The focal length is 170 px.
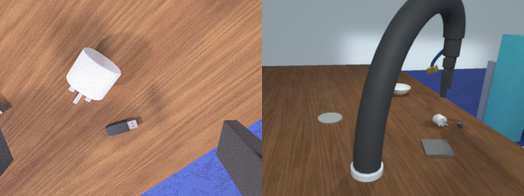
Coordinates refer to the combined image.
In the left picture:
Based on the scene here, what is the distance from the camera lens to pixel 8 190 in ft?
0.953

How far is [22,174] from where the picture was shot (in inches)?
10.85

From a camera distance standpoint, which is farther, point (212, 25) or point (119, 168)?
point (119, 168)

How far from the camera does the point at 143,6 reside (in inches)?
6.99

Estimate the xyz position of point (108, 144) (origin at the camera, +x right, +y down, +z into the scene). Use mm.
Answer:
(-33, 68, 252)

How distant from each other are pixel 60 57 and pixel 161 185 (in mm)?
1710

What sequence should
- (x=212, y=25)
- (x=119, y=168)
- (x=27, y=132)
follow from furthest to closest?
1. (x=119, y=168)
2. (x=27, y=132)
3. (x=212, y=25)

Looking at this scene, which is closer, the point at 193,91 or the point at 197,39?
the point at 197,39

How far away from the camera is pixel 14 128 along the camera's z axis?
0.782 feet

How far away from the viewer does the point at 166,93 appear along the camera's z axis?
0.219 m

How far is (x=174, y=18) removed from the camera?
0.599 ft

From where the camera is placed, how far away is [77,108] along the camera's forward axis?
0.742 feet

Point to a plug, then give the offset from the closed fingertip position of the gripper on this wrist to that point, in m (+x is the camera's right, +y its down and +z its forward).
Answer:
[92,75], offset (-0.028, -0.044, 0.079)

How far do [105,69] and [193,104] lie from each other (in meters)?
0.127

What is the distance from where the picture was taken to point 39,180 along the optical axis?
28.1 cm

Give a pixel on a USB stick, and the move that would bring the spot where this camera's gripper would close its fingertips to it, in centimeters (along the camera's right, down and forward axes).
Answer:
[120, 126], offset (-0.4, 1.6, 14.1)

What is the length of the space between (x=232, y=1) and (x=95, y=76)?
0.520 feet

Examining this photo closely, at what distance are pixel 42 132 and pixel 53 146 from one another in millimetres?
27

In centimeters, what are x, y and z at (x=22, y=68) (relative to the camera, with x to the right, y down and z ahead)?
(-12.7, -3.4, 20.3)
